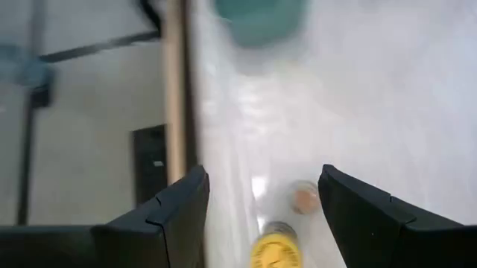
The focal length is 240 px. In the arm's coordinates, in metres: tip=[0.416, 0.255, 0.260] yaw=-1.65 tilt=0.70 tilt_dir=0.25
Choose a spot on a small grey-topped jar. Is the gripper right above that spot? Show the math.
Small grey-topped jar: pixel (305, 197)
Where the gripper would land: (292, 199)
Error right in the image ≈ 0.015 m
Error up in the image ≈ 0.001 m
Image right, in the arm's axes = (cos(yaw), sin(yaw)) = (cos(-1.65), sin(-1.65)) = (-0.079, -0.997)
Image up, in the arm's axes = (-sin(yaw), cos(yaw)) = (0.997, -0.079)
Move = error right × image right + error up × image up = 0.015 × (-0.079, -0.997) + 0.001 × (0.997, -0.079) = (0.000, -0.015) m
Goal = tip + move = (0.416, 0.255) + (0.000, -0.015) = (0.416, 0.240) m
Length of the move = √(0.000² + (-0.015)²) = 0.015 m
Lined up (within 0.02 m)? 0.015 < 0.02, so yes
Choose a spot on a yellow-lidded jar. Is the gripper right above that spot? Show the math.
Yellow-lidded jar: pixel (274, 249)
Where the gripper would land: (292, 199)
Error right in the image ≈ -0.015 m
Error up in the image ≈ -0.047 m
Image right, in the arm's axes = (cos(yaw), sin(yaw)) = (cos(-1.65), sin(-1.65)) = (-0.079, -0.997)
Image up, in the arm's axes = (-sin(yaw), cos(yaw)) = (0.997, -0.079)
Move = error right × image right + error up × image up = -0.015 × (-0.079, -0.997) + (-0.047) × (0.997, -0.079) = (-0.046, 0.019) m
Goal = tip + move = (0.416, 0.255) + (-0.046, 0.019) = (0.370, 0.274) m
Length of the move = √((-0.046)² + 0.019²) = 0.050 m
Lined up (within 0.02 m)? 0.050 ≥ 0.02, so no
